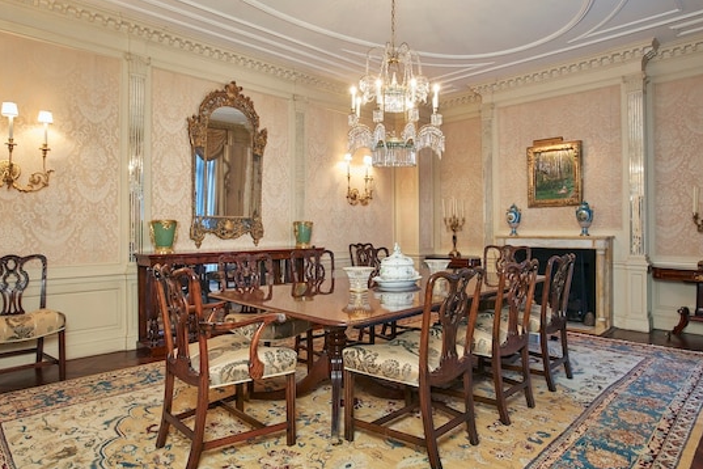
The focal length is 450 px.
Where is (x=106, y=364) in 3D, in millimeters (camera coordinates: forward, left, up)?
(3835, 2070, -1099)

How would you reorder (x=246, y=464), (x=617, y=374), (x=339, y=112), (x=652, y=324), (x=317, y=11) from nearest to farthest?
(x=246, y=464), (x=617, y=374), (x=317, y=11), (x=652, y=324), (x=339, y=112)

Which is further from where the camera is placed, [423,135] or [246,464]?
[423,135]

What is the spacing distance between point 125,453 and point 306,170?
421 cm

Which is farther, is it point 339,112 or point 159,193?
point 339,112

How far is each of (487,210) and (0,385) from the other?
5657 millimetres

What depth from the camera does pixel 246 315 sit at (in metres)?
3.32

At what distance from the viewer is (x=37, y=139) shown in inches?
151

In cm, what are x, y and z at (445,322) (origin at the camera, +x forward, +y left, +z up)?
(226, -47, -44)

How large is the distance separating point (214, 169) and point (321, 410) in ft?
10.3

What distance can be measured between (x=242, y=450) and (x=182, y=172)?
10.7 feet

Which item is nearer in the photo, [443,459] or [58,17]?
[443,459]

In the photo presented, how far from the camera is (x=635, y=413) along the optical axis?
279 cm

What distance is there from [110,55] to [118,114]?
55 centimetres

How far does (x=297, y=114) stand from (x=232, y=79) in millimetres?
974

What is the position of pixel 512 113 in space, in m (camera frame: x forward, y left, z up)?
(6.19, -2.20, 1.66)

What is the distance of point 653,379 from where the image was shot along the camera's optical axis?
3408 millimetres

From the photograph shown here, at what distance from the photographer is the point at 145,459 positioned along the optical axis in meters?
2.23

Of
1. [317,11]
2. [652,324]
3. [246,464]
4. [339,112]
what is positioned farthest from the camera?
[339,112]

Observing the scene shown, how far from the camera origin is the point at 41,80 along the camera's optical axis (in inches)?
152

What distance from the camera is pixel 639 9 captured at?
13.9 ft

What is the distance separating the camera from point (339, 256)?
634 cm

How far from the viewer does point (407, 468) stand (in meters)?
2.15
